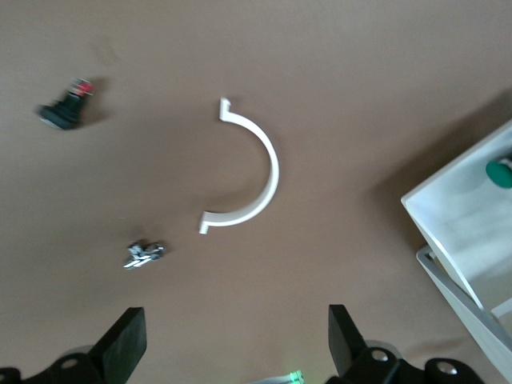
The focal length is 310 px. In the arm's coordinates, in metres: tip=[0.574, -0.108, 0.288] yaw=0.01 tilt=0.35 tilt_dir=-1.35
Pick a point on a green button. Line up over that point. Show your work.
Green button: at (498, 172)
Where the gripper would land: (233, 153)
Error right in the image: about 0.337 m
Error up in the image: about -0.017 m
Image right, in the arm's axes = (cos(yaw), sin(yaw)) = (cos(0.01), sin(0.01)) = (1.000, 0.010)
Image up, in the arm's axes = (-sin(yaw), cos(yaw)) = (-0.010, 1.000)
Move = error right * image right + error up * image up = 0.337 * (1.000, 0.010) + (-0.017) * (-0.010, 1.000) = (0.337, -0.014) m
Goal = tip + move = (0.574, -0.108) + (0.337, -0.014) = (0.911, -0.122) m
Length of the move = sqrt(0.337^2 + (-0.014)^2) = 0.337 m
Lined up before moving (within 0.02 m)? 0.337 >= 0.02, so no
